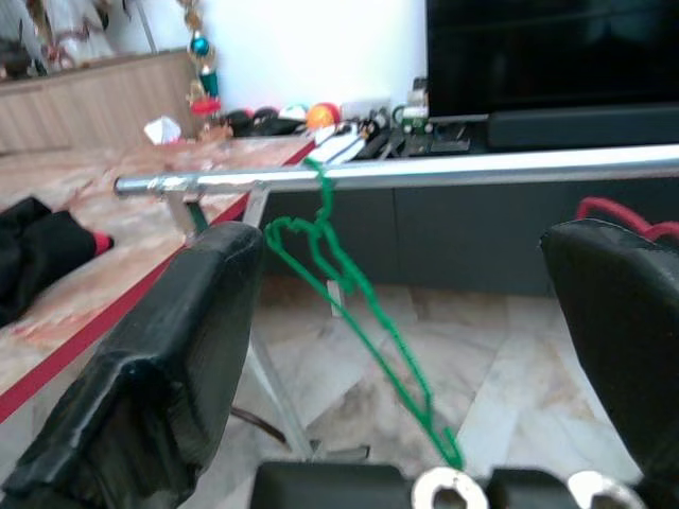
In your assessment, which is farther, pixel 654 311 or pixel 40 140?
pixel 40 140

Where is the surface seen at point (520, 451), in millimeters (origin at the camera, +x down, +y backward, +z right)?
(458, -956, 412)

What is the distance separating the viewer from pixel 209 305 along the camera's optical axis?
0.067m

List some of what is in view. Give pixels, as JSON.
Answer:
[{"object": "rail", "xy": [425, 169]}, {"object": "green hanger", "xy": [340, 276]}]

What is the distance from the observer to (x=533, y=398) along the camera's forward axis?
1.071 meters

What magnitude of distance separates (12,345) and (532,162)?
19.39 inches

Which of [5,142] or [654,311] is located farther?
[5,142]

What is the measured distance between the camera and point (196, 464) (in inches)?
2.89

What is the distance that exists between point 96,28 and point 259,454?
141.7 cm

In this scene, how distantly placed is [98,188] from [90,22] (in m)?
0.953

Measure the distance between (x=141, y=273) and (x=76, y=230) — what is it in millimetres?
99

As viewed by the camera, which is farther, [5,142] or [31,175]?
[5,142]

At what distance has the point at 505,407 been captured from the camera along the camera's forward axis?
1058 millimetres

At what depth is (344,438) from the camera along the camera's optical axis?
1048 millimetres

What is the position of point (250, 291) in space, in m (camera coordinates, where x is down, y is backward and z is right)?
(0.009, -0.091, -0.019)

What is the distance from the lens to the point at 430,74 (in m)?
1.131

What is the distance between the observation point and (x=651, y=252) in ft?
0.233

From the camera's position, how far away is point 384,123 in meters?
1.334
